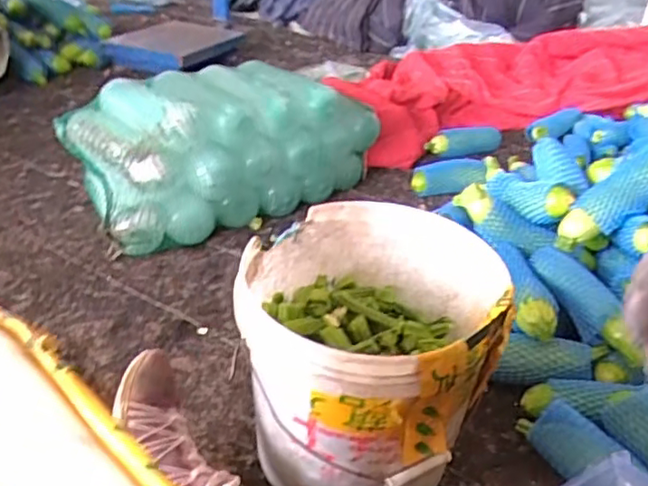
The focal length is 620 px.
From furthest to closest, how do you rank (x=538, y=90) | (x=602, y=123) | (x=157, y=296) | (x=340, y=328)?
(x=538, y=90), (x=602, y=123), (x=157, y=296), (x=340, y=328)

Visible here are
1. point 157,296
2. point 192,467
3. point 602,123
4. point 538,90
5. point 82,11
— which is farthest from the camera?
point 82,11

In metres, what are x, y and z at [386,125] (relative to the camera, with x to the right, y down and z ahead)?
(0.141, -0.262, 1.394)

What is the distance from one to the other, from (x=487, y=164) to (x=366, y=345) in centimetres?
78.6

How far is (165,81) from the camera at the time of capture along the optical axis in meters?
1.17

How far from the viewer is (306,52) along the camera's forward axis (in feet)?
7.82

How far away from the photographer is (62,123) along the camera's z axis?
1.14 meters

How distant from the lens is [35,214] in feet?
3.75

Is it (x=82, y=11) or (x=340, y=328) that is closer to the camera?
(x=340, y=328)

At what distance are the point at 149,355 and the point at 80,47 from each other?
1691 mm

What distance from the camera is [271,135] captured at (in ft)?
3.65

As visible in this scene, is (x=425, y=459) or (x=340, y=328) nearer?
(x=425, y=459)

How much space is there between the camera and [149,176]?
1.02 m

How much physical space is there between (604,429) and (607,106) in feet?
4.07

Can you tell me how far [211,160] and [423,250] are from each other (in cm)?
46.5

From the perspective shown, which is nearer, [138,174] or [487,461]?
[487,461]

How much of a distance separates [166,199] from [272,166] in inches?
8.48

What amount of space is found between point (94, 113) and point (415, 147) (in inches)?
27.39

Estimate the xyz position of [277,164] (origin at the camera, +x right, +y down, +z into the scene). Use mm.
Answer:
(-85, -145, 1155)

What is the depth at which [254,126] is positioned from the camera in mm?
1090

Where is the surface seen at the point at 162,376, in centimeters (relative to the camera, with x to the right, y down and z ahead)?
(-15.5, 12.8, 59.6)

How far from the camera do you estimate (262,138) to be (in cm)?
110.8

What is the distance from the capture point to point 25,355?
30.9cm
